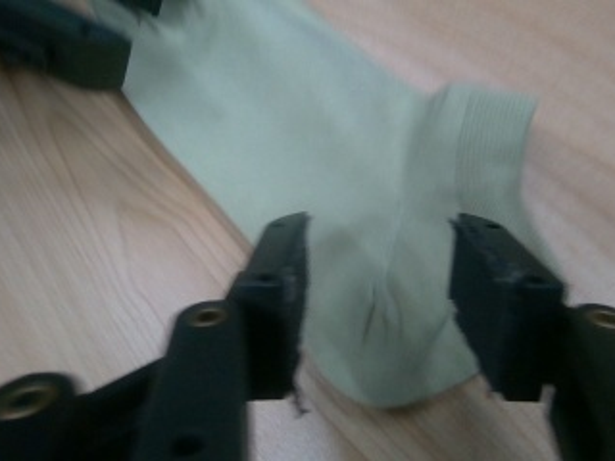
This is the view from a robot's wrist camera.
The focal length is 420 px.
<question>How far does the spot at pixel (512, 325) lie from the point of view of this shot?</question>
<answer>Around 2.7 inches</answer>
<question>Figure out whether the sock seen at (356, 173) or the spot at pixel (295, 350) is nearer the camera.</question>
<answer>The spot at pixel (295, 350)</answer>
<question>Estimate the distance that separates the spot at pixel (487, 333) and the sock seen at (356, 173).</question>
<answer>Around 2.8 inches</answer>
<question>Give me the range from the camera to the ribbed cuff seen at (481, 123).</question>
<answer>Around 4.5 inches</answer>
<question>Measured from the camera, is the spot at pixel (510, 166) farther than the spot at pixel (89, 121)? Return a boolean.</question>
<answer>False</answer>
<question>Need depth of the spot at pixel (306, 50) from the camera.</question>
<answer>Around 6.1 inches</answer>
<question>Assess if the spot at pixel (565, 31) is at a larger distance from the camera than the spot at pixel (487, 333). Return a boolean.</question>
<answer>True</answer>
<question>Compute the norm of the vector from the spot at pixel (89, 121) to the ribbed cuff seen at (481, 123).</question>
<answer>Around 5.9 inches</answer>
